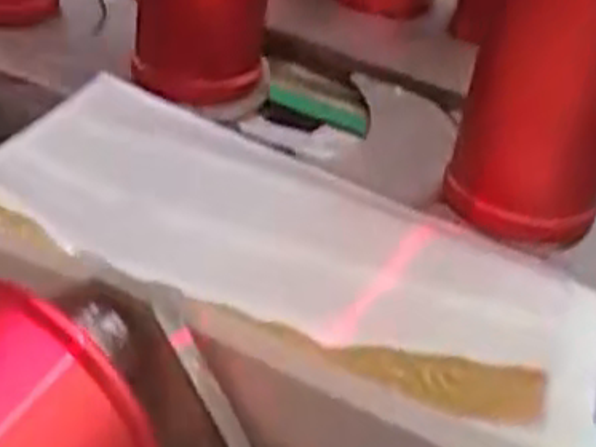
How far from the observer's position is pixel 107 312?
12.36 inches

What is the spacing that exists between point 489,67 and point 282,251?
0.566 feet

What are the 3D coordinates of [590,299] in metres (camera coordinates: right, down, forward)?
(0.132, 0.034, 0.484)

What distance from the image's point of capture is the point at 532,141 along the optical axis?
0.59 m

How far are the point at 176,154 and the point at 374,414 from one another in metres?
0.26

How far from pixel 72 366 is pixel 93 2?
59.6cm

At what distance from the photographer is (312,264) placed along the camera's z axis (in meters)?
0.53

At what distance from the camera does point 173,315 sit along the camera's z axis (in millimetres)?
320

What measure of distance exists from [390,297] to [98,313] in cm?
18.7

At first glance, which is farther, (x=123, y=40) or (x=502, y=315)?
(x=123, y=40)

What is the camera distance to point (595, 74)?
577 mm

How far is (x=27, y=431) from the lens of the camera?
0.25 metres

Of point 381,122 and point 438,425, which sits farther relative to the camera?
point 381,122

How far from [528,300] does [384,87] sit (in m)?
0.29

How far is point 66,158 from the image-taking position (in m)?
0.53

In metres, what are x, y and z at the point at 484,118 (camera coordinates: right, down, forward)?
(0.105, -0.059, 0.604)

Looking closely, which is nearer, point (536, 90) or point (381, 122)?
point (536, 90)

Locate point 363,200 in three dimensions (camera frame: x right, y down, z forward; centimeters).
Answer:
(3.2, -1.1, 52.6)

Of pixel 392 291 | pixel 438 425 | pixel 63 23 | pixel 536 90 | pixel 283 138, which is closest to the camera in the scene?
pixel 438 425

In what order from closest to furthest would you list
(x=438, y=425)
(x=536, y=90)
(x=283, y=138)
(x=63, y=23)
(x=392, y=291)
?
(x=438, y=425) → (x=392, y=291) → (x=536, y=90) → (x=283, y=138) → (x=63, y=23)

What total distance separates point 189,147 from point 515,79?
0.18m

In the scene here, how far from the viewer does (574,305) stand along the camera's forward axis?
0.47 metres

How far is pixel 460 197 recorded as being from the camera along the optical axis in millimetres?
622
